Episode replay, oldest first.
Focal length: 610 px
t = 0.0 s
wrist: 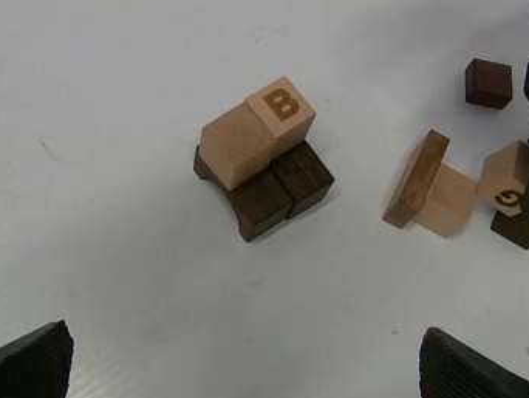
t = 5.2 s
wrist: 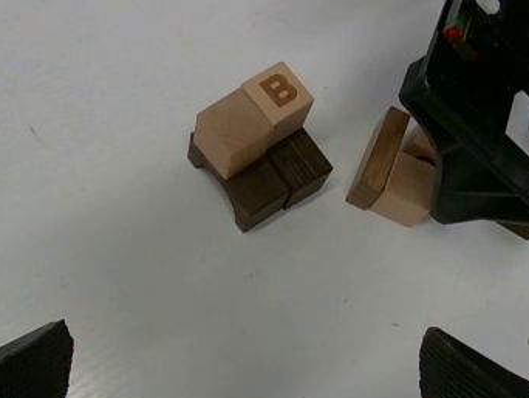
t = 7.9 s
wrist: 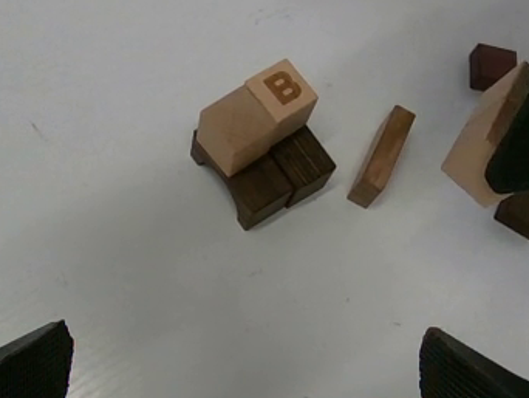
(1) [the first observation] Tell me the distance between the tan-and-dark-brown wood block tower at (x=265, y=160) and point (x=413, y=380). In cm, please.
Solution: 15.8
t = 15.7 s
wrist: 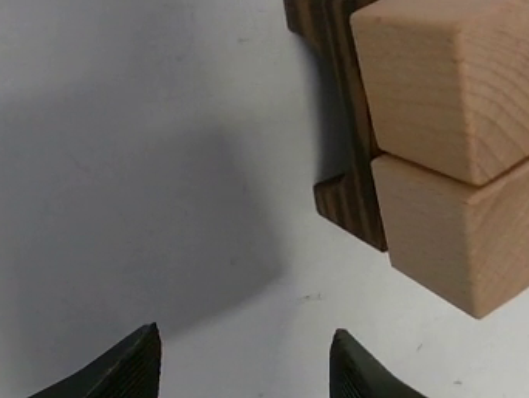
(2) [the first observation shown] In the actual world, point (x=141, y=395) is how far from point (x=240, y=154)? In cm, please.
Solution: 14.3
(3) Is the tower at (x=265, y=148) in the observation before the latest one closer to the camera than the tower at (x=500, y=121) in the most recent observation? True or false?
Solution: False
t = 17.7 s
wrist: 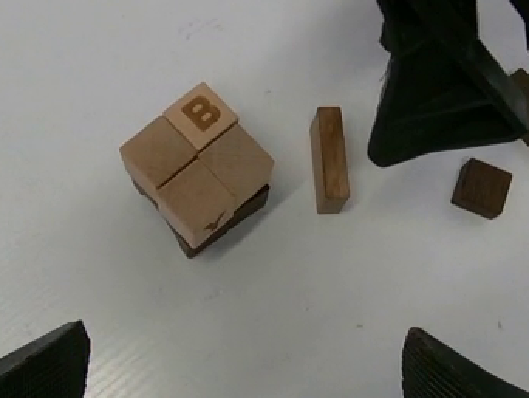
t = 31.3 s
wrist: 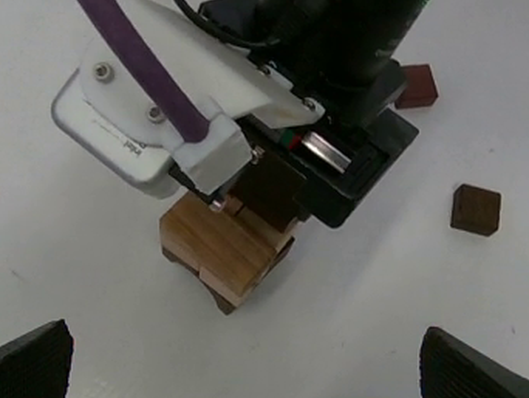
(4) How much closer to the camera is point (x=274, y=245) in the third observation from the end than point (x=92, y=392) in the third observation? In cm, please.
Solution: 14.5
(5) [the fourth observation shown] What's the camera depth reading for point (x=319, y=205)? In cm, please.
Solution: 16.5
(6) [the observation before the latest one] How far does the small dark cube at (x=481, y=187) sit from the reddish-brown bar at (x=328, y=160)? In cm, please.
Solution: 10.3
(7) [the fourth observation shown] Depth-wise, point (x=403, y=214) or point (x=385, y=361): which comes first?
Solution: point (x=403, y=214)
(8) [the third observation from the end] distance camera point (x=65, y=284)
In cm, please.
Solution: 14.2
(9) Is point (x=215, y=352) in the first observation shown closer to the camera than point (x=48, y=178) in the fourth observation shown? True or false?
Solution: False
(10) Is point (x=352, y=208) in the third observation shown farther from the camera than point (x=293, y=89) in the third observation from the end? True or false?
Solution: True
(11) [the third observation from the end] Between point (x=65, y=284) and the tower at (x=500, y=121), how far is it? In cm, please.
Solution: 10.0
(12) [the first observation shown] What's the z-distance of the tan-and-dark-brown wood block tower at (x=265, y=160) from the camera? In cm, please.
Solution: 34.9
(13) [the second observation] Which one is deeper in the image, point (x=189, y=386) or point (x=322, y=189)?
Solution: point (x=322, y=189)
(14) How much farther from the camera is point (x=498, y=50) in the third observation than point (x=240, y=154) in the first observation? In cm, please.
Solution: 10.3
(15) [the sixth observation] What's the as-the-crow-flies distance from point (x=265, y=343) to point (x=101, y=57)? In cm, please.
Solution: 24.5
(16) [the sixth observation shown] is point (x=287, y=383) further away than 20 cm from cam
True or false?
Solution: True
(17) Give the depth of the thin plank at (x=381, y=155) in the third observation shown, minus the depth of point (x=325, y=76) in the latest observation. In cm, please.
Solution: 13.6
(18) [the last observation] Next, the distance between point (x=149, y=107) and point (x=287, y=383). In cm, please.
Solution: 24.7
